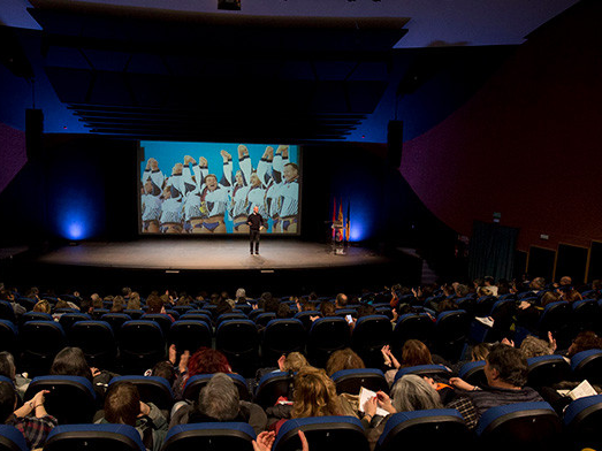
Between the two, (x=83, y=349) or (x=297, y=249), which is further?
(x=297, y=249)

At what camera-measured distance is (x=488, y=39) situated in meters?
10.7

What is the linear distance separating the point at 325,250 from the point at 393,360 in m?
10.8

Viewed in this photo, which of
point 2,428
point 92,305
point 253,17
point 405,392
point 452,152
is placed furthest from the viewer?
point 452,152

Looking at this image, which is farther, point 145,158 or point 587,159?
point 145,158

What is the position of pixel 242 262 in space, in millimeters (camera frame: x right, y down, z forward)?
(-1745, 1099, 11676)

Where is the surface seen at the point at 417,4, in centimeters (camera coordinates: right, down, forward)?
(214, -417, 797)

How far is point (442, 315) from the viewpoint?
545 centimetres

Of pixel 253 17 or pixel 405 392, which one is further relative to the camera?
pixel 253 17

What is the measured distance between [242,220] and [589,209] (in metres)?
10.9

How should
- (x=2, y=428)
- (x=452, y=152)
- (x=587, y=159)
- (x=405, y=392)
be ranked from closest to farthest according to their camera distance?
(x=2, y=428), (x=405, y=392), (x=587, y=159), (x=452, y=152)

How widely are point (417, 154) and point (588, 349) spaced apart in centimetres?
1299

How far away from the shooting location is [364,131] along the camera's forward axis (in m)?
15.7

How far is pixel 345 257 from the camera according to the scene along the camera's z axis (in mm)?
13509

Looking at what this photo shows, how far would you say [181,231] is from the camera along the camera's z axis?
629 inches

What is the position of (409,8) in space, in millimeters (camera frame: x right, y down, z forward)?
(2055, -4215, 8202)

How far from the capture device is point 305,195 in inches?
675

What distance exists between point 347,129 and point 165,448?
12.6 m

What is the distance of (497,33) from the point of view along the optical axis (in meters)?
10.3

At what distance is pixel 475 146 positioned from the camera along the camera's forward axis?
13.0 metres

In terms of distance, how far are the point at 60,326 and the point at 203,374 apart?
8.18 feet

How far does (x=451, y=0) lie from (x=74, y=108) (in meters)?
9.86

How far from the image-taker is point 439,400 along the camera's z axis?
101 inches
